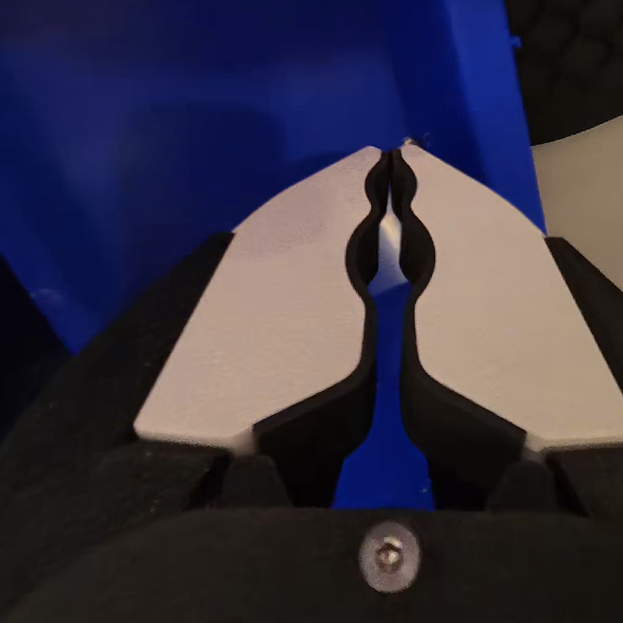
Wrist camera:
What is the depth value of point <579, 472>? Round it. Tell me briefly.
Close to 6 centimeters.
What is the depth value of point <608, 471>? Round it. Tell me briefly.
Close to 6 centimeters.
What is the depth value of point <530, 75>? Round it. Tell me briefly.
Close to 15 centimeters.
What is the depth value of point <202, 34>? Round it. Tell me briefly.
Close to 15 centimeters.
